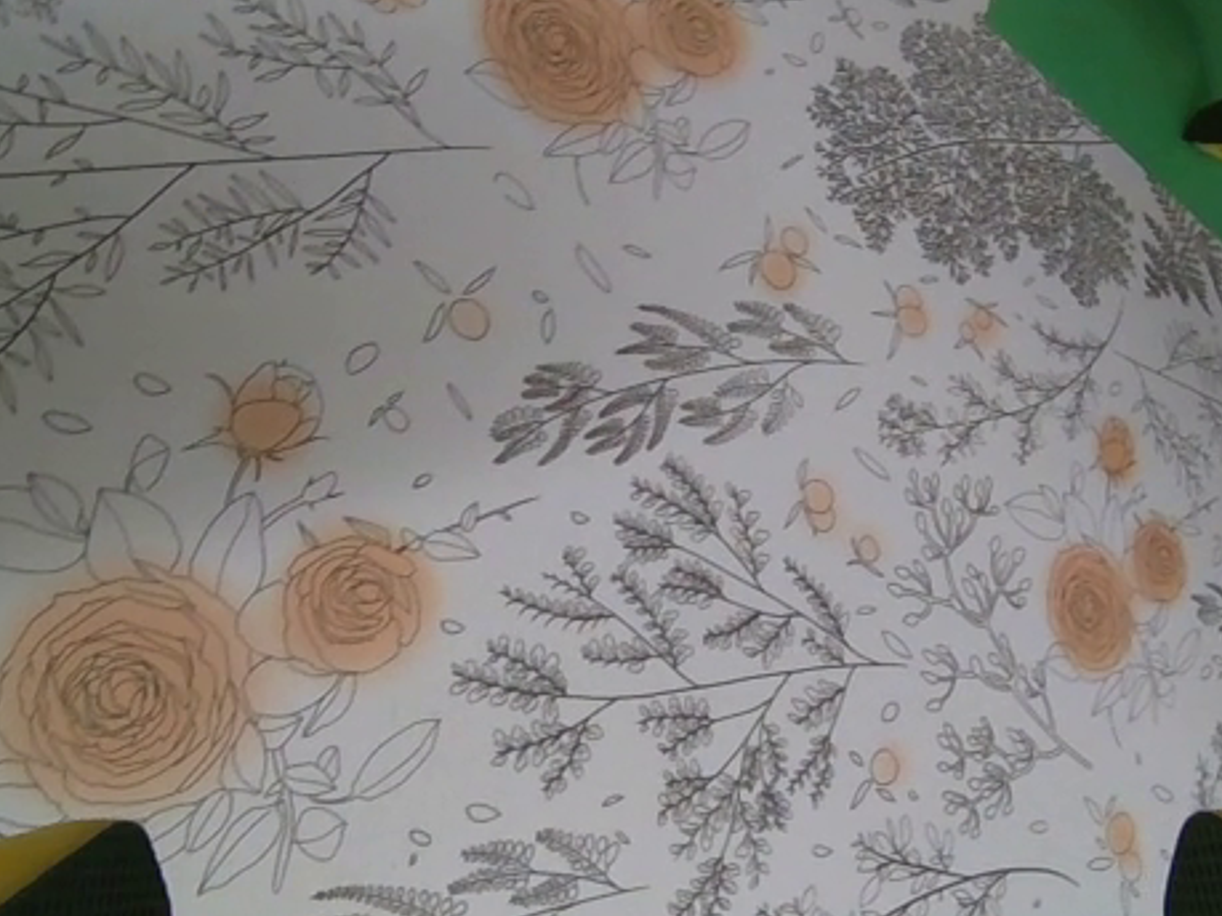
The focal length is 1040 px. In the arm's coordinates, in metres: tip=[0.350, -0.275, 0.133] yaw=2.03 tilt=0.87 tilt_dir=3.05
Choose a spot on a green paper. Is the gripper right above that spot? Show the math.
Green paper: at (1151, 41)
Where the gripper would land: (325, 813)
Offset right in the picture ≈ 0.291 m
Offset up in the picture ≈ 0.272 m
Picture right, in the arm's axes = (cos(yaw), sin(yaw)) = (cos(2.03), sin(2.03)) = (-0.443, 0.896)
Picture up, in the arm's axes = (-sin(yaw), cos(yaw)) = (-0.896, -0.443)
Move = offset right × picture right + offset up × picture up = 0.291 × (-0.443, 0.896) + 0.272 × (-0.896, -0.443) = (-0.373, 0.140) m
Goal = tip + move = (0.350, -0.275) + (-0.373, 0.140) = (-0.023, -0.135) m
Distance to move = √((-0.373)² + 0.140²) = 0.398 m
Lined up (within 0.02 m)? 0.398 ≥ 0.02, so no
